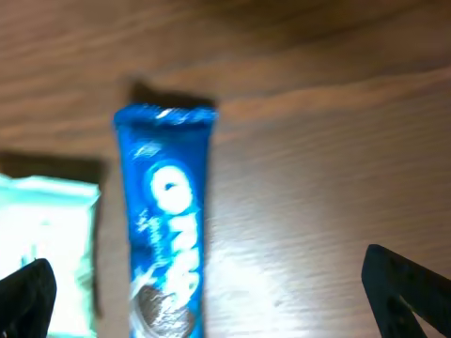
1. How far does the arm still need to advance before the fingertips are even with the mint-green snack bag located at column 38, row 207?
~10 centimetres
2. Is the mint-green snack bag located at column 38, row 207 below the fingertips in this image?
no
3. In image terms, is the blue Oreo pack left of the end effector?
yes
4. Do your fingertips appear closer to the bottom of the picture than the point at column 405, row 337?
no
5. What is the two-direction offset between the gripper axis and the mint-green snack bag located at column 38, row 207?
11 centimetres to the left, 4 centimetres down
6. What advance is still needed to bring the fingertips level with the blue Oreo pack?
~10 centimetres
